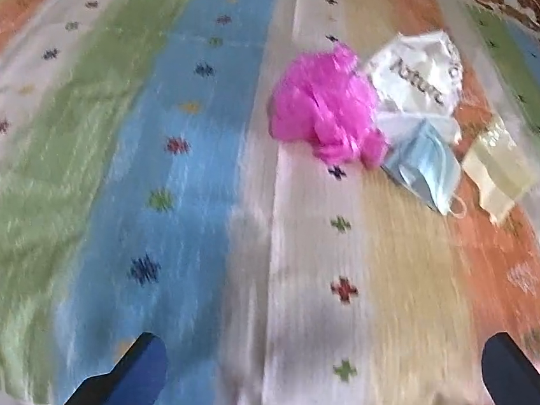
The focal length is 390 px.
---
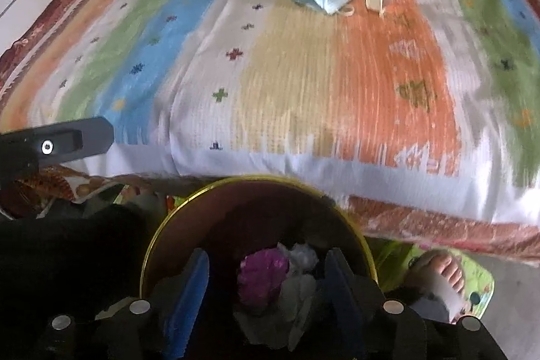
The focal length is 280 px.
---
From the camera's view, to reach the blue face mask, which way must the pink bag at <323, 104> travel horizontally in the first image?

right

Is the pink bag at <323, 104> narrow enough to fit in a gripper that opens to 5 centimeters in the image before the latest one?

No

